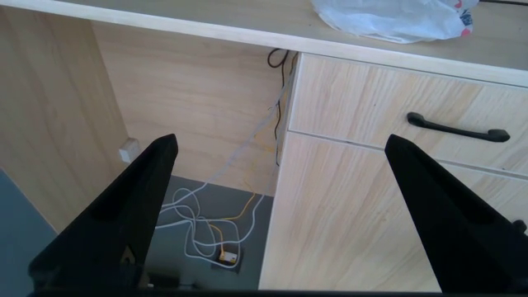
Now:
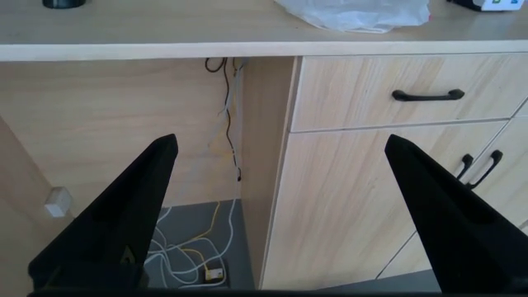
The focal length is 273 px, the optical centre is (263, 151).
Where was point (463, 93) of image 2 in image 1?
[508, 136]
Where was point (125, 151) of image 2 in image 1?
[186, 122]
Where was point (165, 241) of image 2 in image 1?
[198, 211]
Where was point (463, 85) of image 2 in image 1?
[510, 127]
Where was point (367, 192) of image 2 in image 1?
[377, 223]
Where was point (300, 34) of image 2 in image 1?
[307, 30]
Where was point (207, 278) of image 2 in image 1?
[221, 258]
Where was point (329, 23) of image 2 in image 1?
[342, 24]
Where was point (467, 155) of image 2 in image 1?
[518, 221]
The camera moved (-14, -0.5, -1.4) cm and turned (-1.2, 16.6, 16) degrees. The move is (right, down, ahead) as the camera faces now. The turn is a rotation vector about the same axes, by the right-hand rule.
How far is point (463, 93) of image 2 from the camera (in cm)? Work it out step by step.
Same point in image 1: (508, 136)
Lens distortion: small
Corrected for the turn = (508, 136) rotated by (1.2, -16.6, -16) degrees = (382, 88)
Parallax in x = 382 - 463 = -81 px
Pixels from centre = 382 - 263 = 119 px
Depth = (focal length * move right - pixels from centre * move ahead) / parallax = (273 * (-14) - 119 * (-1.4)) / (-81) = (-3822 - (-166.6)) / (-81) = -3655.4 / (-81) = 45.1 cm
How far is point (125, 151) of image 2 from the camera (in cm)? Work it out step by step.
Same point in image 1: (186, 122)
Lens distortion: small
Corrected for the turn = (186, 122) rotated by (1.2, -16.6, -16) degrees = (84, 149)
Parallax in x = 84 - 125 = -41 px
Pixels from centre = 84 - 263 = -179 px
Depth = (focal length * move right - pixels from centre * move ahead) / parallax = (273 * (-14) - (-179) * (-1.4)) / (-41) = (-3822 - 250.6) / (-41) = -4072.6 / (-41) = 99.3 cm
